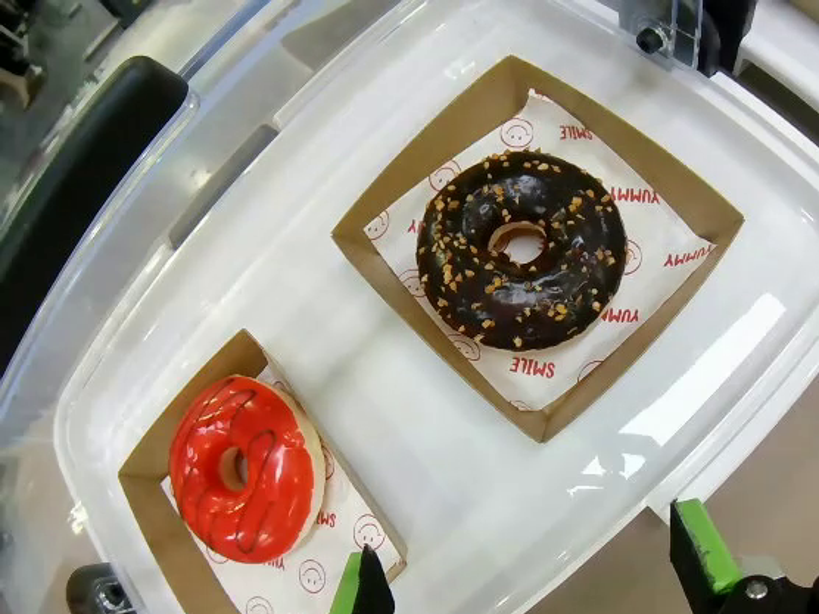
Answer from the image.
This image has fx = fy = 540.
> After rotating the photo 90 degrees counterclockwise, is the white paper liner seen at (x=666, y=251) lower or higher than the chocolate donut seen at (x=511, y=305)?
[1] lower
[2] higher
2
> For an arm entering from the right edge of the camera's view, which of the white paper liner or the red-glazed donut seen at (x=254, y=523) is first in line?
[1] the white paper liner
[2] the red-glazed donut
1
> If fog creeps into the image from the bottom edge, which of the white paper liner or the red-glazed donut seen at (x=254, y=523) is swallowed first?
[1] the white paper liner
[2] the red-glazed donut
2
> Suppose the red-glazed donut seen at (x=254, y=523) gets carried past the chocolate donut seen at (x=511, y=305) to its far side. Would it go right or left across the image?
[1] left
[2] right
2
